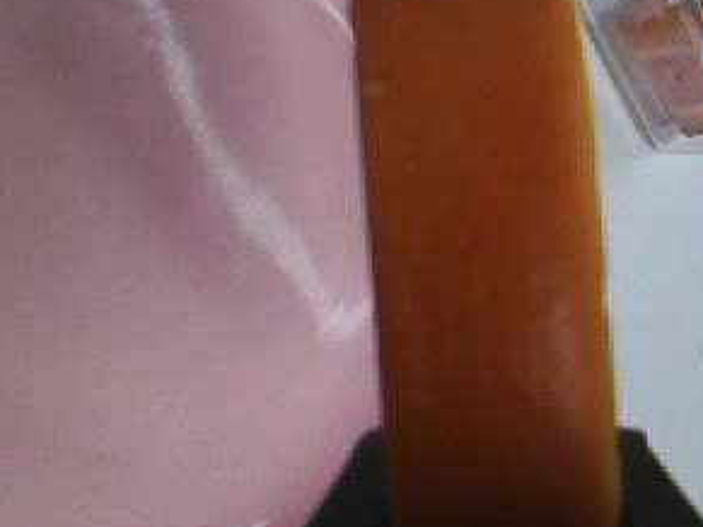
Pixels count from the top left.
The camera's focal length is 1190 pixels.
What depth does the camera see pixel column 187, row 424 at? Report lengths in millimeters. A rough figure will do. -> It's about 296 millimetres away.
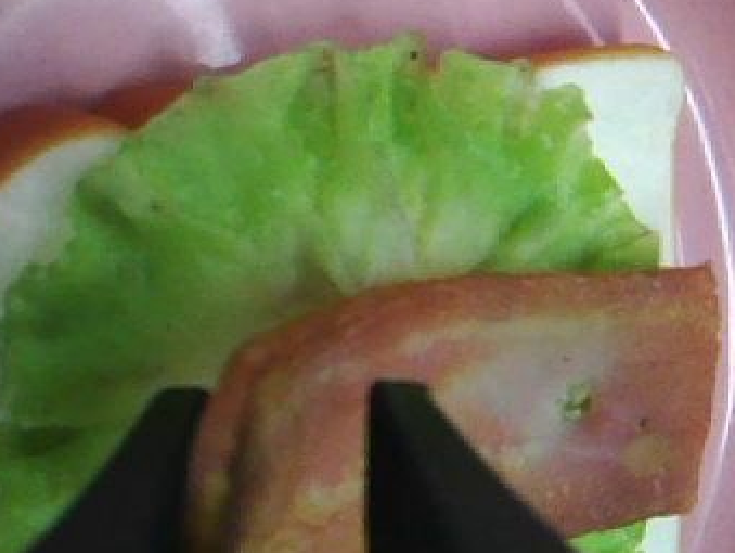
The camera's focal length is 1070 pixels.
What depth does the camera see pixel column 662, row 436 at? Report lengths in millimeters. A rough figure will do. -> It's about 182 millimetres away.
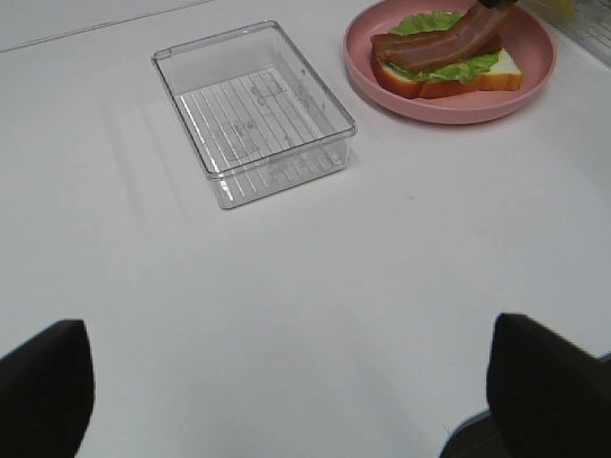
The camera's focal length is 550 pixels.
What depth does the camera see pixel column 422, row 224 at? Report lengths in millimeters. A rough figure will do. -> It's about 458 millimetres away.
